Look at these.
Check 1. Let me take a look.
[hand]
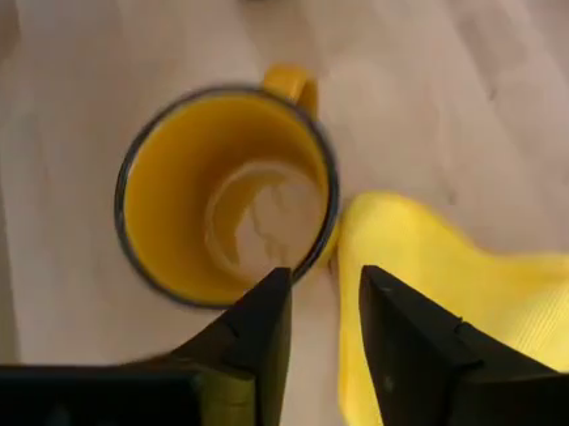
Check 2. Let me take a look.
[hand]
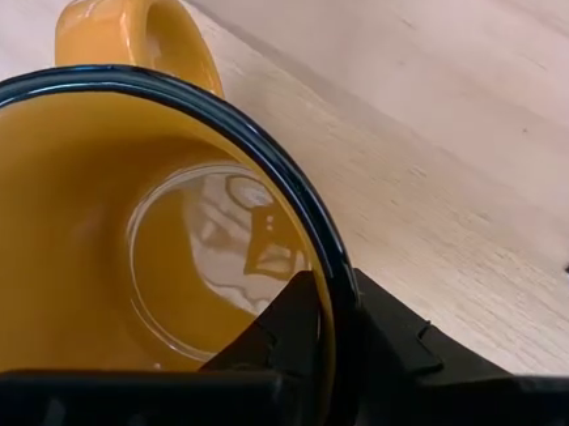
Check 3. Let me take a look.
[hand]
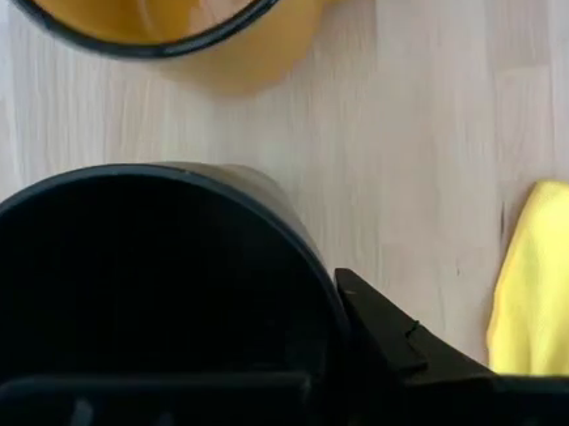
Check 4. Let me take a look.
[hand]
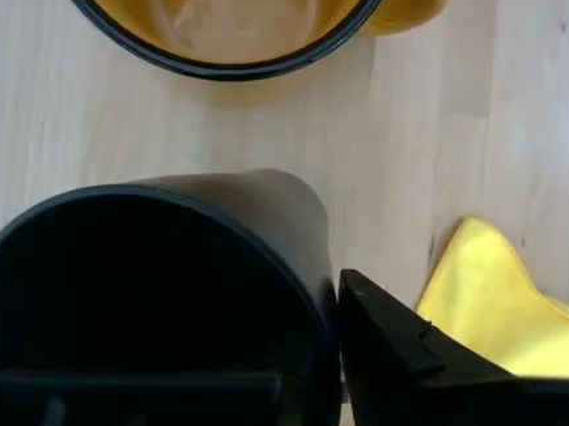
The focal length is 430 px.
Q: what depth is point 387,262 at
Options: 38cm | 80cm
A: 38cm
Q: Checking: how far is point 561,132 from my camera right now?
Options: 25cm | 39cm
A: 39cm
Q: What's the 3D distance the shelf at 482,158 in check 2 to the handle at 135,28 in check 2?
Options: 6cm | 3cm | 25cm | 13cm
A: 25cm
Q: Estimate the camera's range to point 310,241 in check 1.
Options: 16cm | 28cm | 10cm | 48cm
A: 28cm
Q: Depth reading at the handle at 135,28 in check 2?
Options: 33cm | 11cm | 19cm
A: 11cm
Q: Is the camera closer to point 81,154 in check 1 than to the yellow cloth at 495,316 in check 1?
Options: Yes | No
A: No
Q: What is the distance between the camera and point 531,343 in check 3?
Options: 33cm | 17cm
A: 33cm
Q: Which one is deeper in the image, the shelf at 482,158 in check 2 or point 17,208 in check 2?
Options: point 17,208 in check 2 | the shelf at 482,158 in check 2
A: the shelf at 482,158 in check 2
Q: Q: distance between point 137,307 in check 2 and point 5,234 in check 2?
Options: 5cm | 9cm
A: 5cm
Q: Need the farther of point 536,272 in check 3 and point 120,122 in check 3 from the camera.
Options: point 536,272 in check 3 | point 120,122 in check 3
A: point 120,122 in check 3
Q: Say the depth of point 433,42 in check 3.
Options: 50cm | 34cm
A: 34cm
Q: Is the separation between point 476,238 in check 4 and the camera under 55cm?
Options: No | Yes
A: Yes
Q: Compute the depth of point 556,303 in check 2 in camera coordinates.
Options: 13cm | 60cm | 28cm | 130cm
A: 28cm
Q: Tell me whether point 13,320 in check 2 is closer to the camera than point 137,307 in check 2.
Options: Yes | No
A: Yes
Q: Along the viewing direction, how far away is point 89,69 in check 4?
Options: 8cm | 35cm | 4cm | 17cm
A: 35cm
